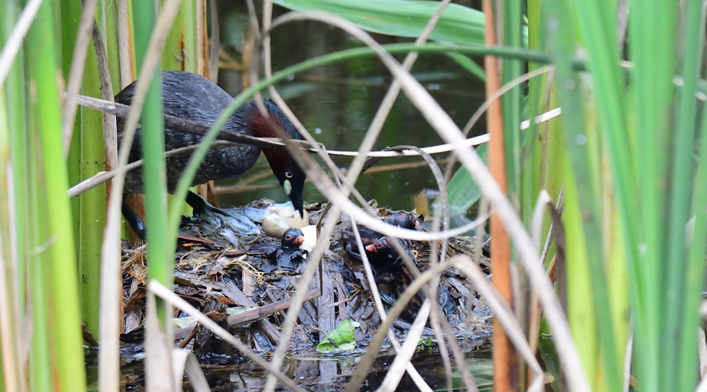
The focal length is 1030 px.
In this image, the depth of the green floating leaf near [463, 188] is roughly 30 inches.
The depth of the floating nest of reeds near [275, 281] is 30 inches.
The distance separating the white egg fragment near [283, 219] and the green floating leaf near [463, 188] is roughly 7 inches.
